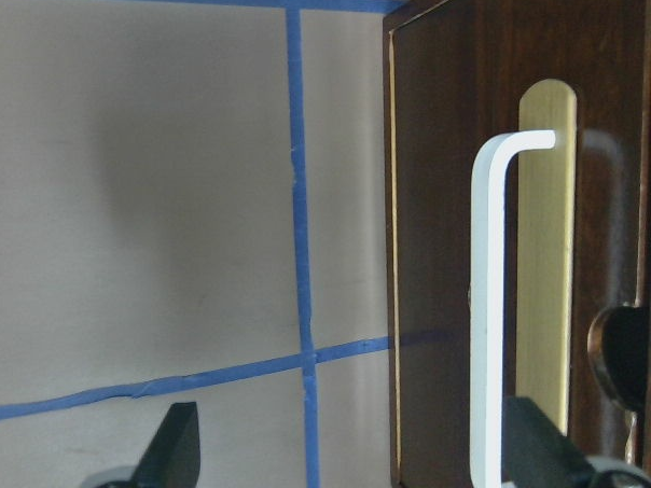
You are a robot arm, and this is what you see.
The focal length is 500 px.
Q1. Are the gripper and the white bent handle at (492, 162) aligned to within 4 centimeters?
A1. No

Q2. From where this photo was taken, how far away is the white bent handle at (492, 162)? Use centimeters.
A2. 19.8

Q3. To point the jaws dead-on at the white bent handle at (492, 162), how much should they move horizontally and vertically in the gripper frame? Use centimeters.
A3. right: 6.0, up: 8.0

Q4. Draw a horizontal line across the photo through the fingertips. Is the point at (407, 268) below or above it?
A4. Above

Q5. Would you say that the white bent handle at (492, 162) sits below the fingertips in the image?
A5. No

